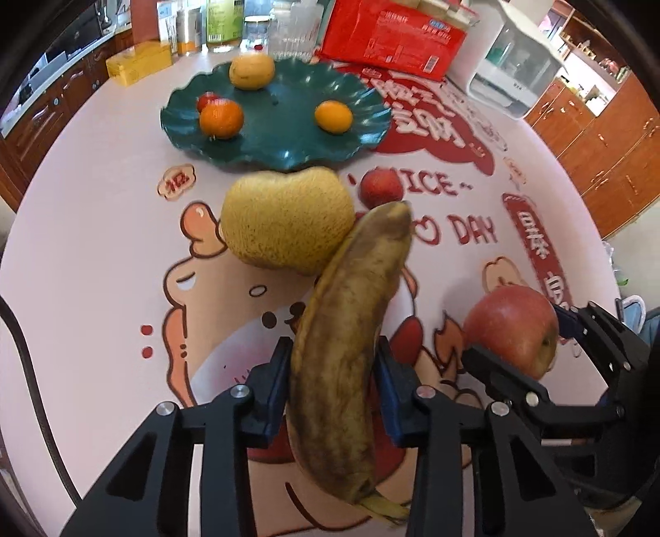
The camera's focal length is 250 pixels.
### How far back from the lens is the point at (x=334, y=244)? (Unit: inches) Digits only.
4.7

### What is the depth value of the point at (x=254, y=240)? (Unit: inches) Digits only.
4.5

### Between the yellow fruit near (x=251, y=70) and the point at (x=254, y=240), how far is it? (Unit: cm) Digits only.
23.2

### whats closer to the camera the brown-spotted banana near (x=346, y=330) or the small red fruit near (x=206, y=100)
brown-spotted banana

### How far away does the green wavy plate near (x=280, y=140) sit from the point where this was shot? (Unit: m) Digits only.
0.202

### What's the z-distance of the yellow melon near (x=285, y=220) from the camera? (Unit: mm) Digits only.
110

